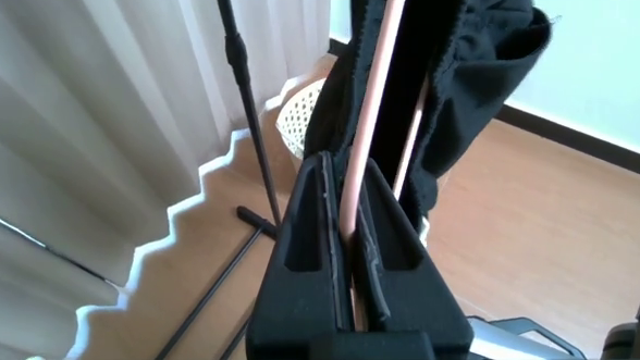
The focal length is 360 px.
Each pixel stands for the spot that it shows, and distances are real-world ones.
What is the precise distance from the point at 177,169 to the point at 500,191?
4.024 feet

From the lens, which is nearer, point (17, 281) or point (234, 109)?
point (17, 281)

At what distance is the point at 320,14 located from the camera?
1656 mm

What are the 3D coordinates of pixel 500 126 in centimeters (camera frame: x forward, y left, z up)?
(156.7, -78.6, 23.5)

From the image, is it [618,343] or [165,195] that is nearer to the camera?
[618,343]

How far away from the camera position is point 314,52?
178.1 centimetres

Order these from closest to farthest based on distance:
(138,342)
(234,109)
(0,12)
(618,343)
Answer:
1. (618,343)
2. (0,12)
3. (138,342)
4. (234,109)

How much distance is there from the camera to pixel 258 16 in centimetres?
127.2

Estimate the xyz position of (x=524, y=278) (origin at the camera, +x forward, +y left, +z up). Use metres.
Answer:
(1.190, -0.678, -0.330)

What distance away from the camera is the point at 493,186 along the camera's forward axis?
1.399 metres

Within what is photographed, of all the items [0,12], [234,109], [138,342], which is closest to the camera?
[0,12]

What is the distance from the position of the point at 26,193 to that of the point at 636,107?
1.881m

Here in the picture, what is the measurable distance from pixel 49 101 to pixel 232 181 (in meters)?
0.733

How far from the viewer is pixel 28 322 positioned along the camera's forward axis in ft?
3.160

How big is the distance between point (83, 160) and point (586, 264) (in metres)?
1.596

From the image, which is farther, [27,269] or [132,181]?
[132,181]

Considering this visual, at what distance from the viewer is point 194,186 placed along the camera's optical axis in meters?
1.413

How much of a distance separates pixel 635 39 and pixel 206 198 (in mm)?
1551

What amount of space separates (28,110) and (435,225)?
4.099ft

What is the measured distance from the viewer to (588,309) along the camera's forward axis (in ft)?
3.687

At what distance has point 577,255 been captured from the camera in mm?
1225

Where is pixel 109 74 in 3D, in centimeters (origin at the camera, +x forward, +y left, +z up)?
(89.1, 54.4, 27.3)

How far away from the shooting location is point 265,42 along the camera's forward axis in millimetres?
1385
